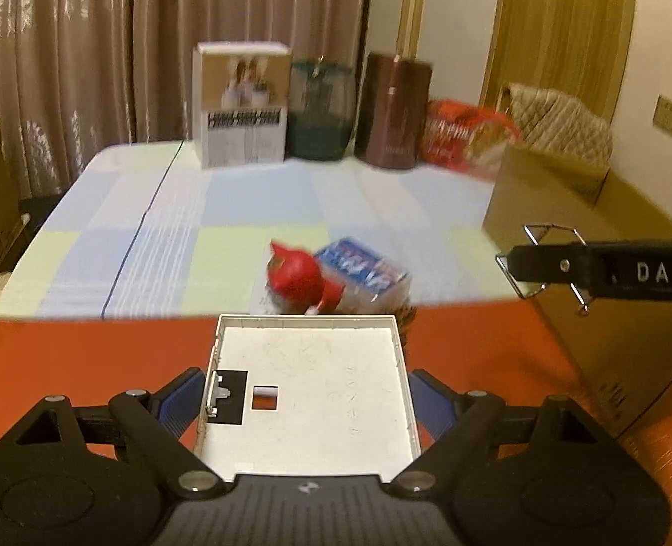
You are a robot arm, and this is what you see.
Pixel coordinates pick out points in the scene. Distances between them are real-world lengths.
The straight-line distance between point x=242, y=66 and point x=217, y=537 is 538 millimetres.
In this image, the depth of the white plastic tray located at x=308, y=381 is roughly 155 millimetres.
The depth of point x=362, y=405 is 145 millimetres.
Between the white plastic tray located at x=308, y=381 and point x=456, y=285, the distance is 267 millimetres.
